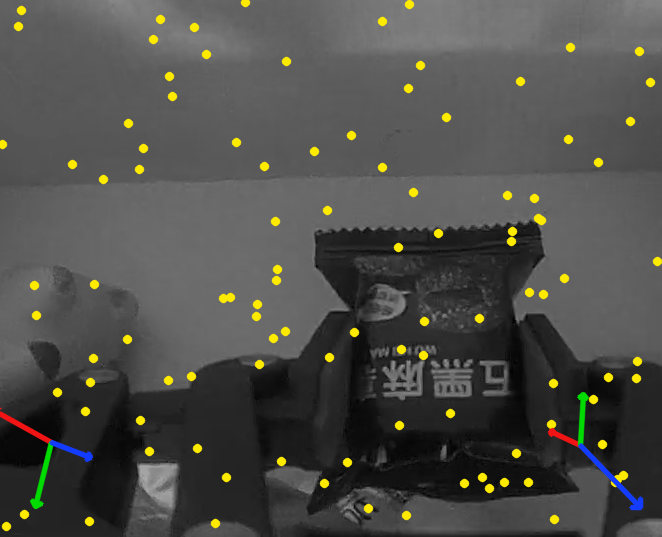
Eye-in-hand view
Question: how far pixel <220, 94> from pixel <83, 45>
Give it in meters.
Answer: Estimated: 0.043 m.

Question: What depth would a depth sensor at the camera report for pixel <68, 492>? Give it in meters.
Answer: Around 0.068 m.

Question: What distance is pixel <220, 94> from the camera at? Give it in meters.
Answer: Pixel <220, 94> sits about 0.210 m away.

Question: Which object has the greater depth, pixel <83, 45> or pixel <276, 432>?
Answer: I think pixel <83, 45>.

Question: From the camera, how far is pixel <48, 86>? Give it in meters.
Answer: About 0.212 m.

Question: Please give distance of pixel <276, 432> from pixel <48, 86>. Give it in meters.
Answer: Around 0.158 m, point to point.

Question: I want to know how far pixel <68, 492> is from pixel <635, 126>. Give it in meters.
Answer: roughly 0.189 m

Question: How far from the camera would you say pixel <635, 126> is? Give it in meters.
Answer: Close to 0.202 m.

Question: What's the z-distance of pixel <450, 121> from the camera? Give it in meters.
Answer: Its depth is about 0.211 m.

